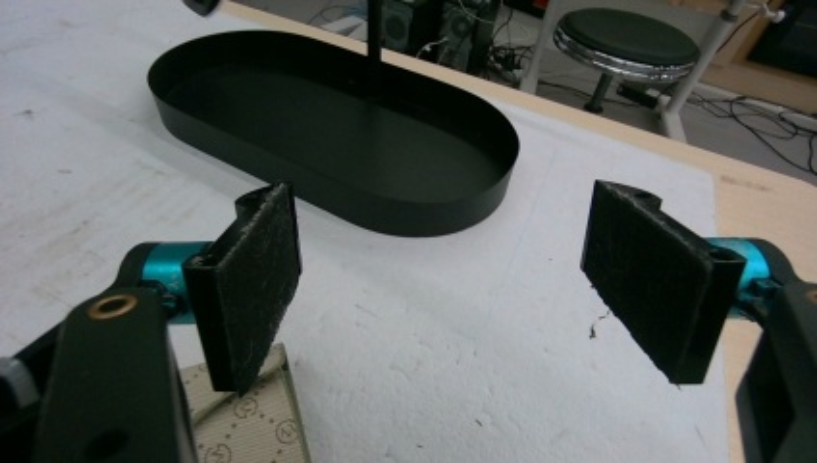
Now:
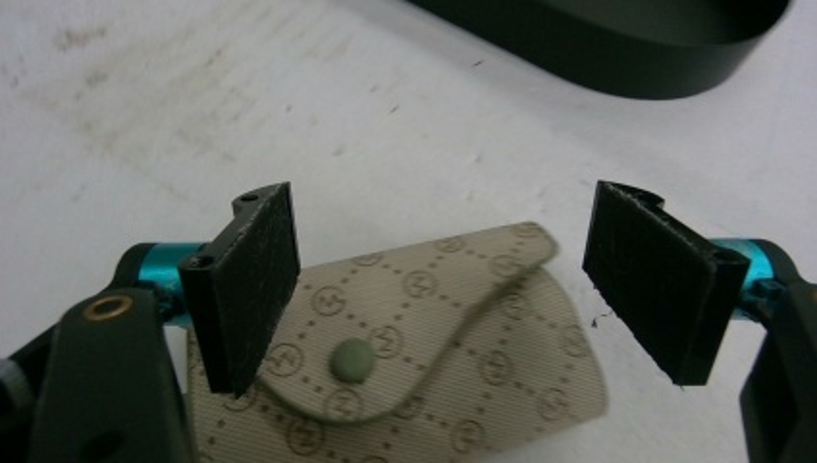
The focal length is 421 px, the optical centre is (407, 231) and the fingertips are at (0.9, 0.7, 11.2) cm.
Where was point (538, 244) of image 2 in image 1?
[272, 359]
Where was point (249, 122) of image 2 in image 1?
[98, 277]
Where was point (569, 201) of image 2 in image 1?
[342, 322]
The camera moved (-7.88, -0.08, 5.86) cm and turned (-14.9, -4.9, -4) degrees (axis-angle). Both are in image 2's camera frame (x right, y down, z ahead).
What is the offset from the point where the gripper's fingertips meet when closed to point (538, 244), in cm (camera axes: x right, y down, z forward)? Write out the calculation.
Same point in image 1: (272, 359)
Lens distortion: small
Without the rotation = (272, 359) rotated by (14.9, 4.9, 4) degrees = (311, 236)
Shift in x = 311 - 538 = -227 px
Pixels from centre = 311 - 407 = -96 px
Depth = (focal length * move right - pixels from centre * move ahead) / shift = (421 * (-7.88) - (-96) * 5.86) / (-227) = (-3317.48 - (-562.56)) / (-227) = -2754.92 / (-227) = 12.1 cm
Right of the camera = (x - centre x) * depth / focal length = (538 - 407) * 12.1 / 421 = 3.8 cm
Down from the camera = (y - centre y) * depth / focal length = (244 - 231) * 12.1 / 421 = 0.4 cm
Offset = (right, down, depth) - fingertips = (3.8, 0.4, 12.1) - (0.9, 0.7, 11.2) = (2.9, -0.3, 0.9) cm
Would the fingertips close on that exact spot? maybe
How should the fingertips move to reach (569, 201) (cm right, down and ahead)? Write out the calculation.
Same point in image 1: (342, 322)
Lens distortion: small
Without the rotation = (342, 322) rotated by (14.9, 4.9, 4) degrees = (377, 207)
Shift in x = 377 - 569 = -192 px
Pixels from centre = 377 - 407 = -30 px
Depth = (focal length * move right - pixels from centre * move ahead) / shift = (421 * (-7.88) - (-30) * 5.86) / (-192) = (-3317.48 - (-175.8)) / (-192) = -3141.68 / (-192) = 16.4 cm
Right of the camera = (x - centre x) * depth / focal length = (569 - 407) * 16.4 / 421 = 6.3 cm
Down from the camera = (y - centre y) * depth / focal length = (201 - 231) * 16.4 / 421 = -1.2 cm
Offset = (right, down, depth) - fingertips = (6.3, -1.2, 16.4) - (0.9, 0.7, 11.2) = (5.4, -1.9, 5.2) cm
Would the fingertips close on that exact spot? no
